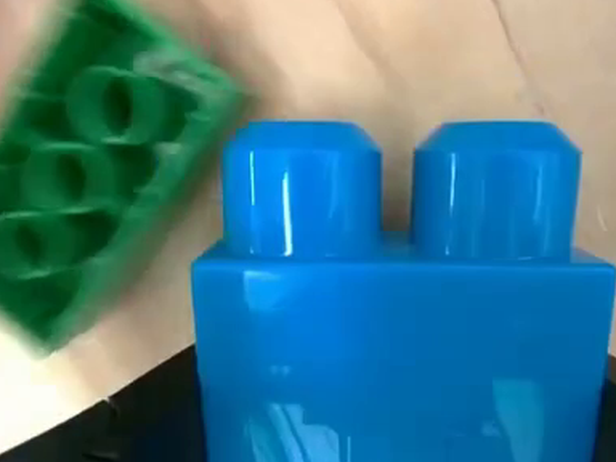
### If the robot picked up the green block seen at (66, 238) and carried it over to the two-stud blue block seen at (405, 344), would it move up or down in the image?
down

### Hey, the gripper's getting a bit close to the green block seen at (66, 238) — which way should it scoot sideways to back off?
right

### If the robot picked up the two-stud blue block seen at (405, 344), which horizontal direction would it need to carry it to reach the green block seen at (66, 238)?
left

